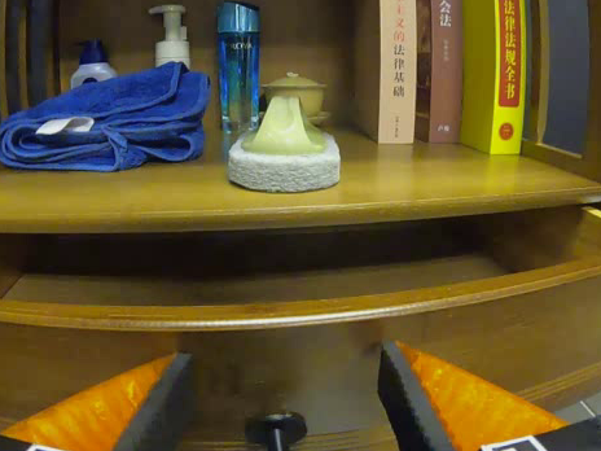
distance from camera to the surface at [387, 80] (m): 0.406
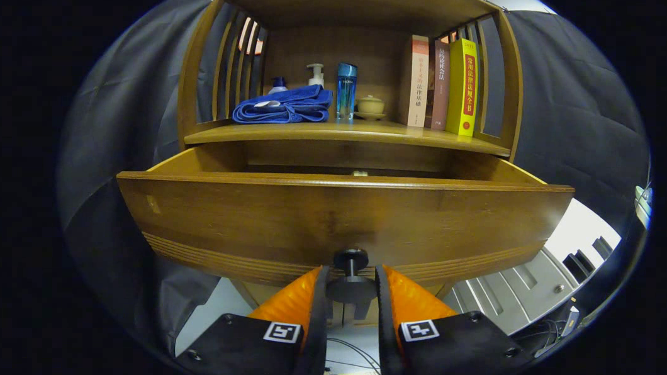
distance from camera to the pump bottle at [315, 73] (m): 0.503
